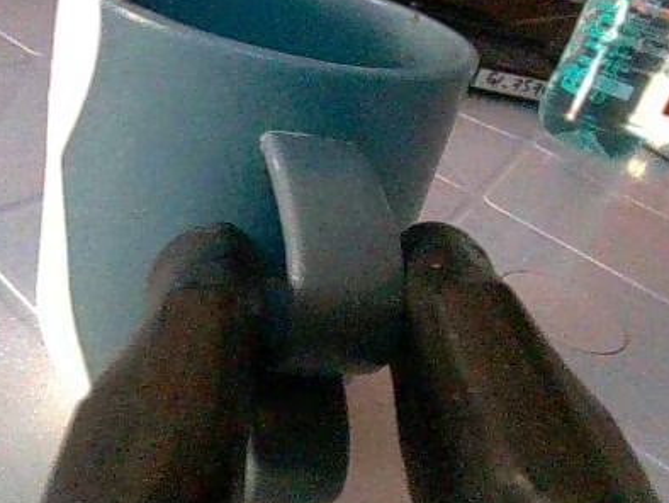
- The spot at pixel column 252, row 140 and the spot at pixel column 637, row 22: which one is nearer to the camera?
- The spot at pixel column 252, row 140
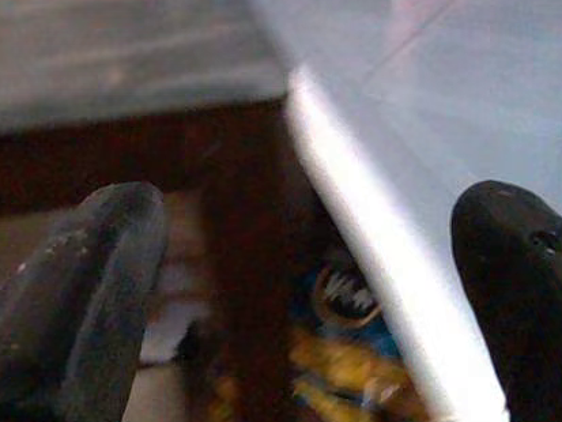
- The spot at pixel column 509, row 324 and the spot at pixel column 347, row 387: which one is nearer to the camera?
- The spot at pixel column 509, row 324
